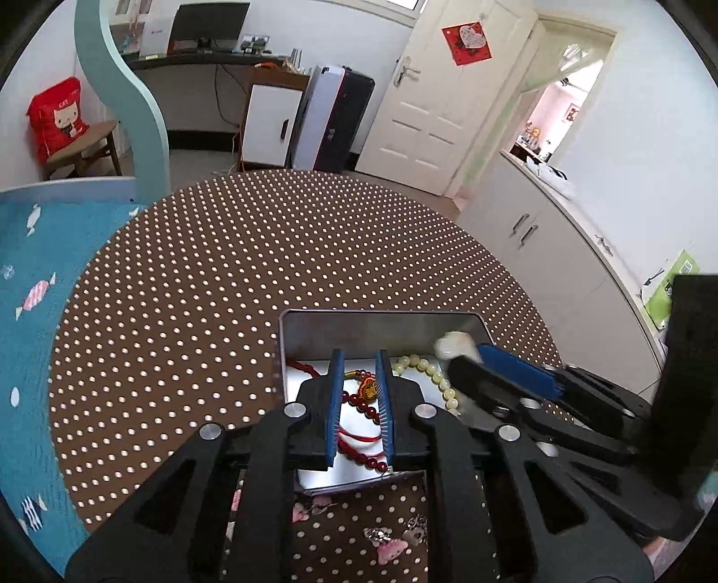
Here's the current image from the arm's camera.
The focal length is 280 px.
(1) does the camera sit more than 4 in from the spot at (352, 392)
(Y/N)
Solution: Y
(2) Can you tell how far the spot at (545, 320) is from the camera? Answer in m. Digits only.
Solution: 0.833
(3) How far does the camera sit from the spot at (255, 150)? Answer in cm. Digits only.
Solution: 131.9
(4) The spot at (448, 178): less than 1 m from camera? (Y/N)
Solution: N
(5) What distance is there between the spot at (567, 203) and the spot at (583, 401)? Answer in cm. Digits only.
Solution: 119.5
